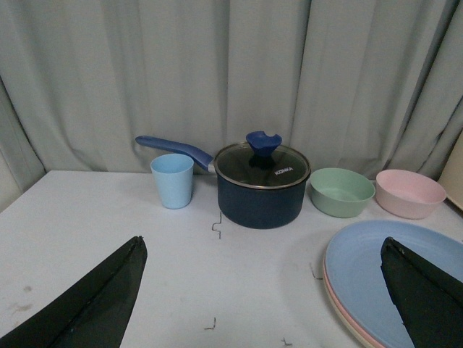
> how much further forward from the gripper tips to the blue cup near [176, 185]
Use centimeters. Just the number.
35.5
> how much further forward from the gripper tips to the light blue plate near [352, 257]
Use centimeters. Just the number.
23.3
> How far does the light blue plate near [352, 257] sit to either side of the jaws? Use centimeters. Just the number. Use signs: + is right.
+17.2
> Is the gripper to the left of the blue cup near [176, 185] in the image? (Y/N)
N
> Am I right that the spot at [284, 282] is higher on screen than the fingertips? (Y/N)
N
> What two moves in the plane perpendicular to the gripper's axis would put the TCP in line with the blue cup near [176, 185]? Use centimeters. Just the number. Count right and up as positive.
-10.5, -19.4
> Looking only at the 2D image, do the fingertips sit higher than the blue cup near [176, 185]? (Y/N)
N
